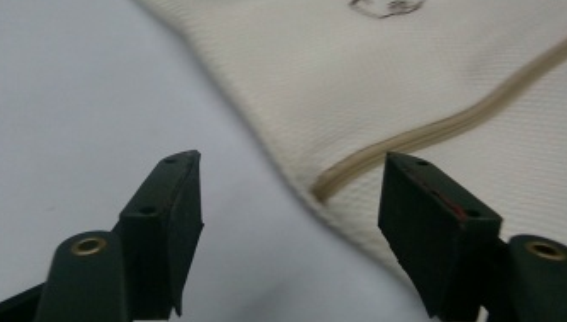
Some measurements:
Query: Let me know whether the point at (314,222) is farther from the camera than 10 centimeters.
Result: yes
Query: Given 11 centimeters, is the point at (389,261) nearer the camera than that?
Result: no
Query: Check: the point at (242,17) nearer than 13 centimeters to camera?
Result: no
